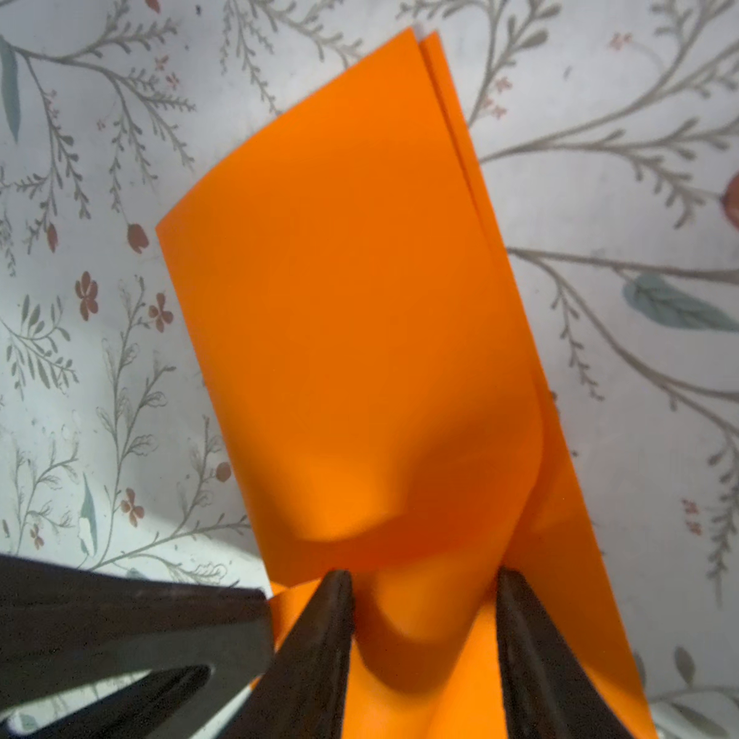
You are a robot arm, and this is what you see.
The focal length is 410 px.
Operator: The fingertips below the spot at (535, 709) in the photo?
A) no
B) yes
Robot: A
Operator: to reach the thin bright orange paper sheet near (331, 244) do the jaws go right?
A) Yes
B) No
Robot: B
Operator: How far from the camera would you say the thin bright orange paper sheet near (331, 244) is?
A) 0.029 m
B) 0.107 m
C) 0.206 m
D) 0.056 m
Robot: B
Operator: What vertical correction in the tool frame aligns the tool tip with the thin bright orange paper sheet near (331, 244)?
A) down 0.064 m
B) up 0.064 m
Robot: B
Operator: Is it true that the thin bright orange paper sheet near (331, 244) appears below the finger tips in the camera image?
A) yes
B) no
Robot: B
